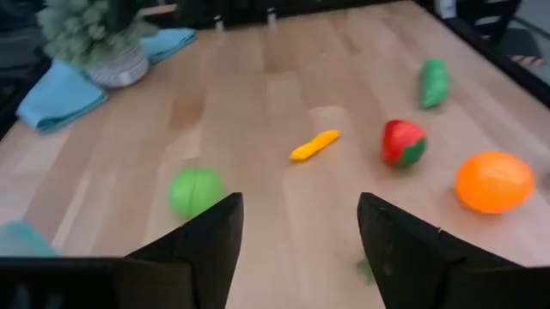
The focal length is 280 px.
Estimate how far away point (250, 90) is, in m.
0.408
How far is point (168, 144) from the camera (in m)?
0.349
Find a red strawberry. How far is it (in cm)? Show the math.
Pixel: (404, 141)
Opposite edges: (403, 120), (403, 166)
Size in the image = 166 − 120 = 46 px
Real size ≈ 4.6 cm
Depth = focal length × real size ÷ size in the image = 280 × 4.6 ÷ 46 = 28.0 cm
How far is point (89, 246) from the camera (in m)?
0.264
